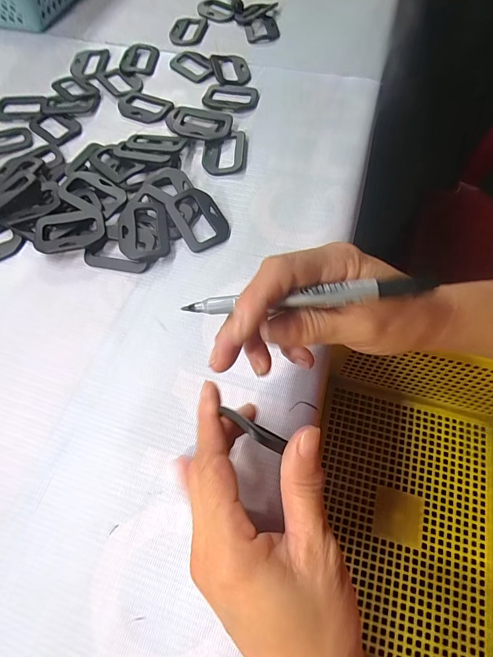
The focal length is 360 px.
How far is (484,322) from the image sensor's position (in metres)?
0.21

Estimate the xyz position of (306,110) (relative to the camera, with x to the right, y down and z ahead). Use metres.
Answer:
(0.065, -0.237, 0.390)

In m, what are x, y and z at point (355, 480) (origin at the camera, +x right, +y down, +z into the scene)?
(0.113, 0.158, 0.373)

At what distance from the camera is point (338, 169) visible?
0.35m

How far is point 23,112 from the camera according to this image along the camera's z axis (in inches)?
16.09

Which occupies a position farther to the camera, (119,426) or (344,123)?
(344,123)

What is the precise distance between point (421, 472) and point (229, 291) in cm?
28.1

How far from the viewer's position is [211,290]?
29.6cm

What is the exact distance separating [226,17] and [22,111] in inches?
11.60

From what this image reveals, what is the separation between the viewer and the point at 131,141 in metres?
0.36

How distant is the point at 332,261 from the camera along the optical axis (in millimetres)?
182

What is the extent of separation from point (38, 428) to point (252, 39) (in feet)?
1.67

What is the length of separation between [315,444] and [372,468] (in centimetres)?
25.9

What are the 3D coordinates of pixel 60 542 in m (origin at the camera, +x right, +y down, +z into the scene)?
(-0.113, 0.130, 0.217)

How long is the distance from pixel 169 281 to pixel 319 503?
0.21 metres

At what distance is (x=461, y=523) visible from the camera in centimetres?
35.7

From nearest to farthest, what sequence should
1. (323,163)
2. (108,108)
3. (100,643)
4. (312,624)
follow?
(312,624) < (100,643) < (323,163) < (108,108)

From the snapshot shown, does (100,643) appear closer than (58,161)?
Yes

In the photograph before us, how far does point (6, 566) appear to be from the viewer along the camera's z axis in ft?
0.70

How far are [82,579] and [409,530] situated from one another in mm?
300

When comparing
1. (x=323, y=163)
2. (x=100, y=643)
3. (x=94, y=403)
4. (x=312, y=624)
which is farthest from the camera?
(x=323, y=163)

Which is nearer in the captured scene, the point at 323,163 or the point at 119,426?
the point at 119,426

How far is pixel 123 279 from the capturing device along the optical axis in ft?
1.00
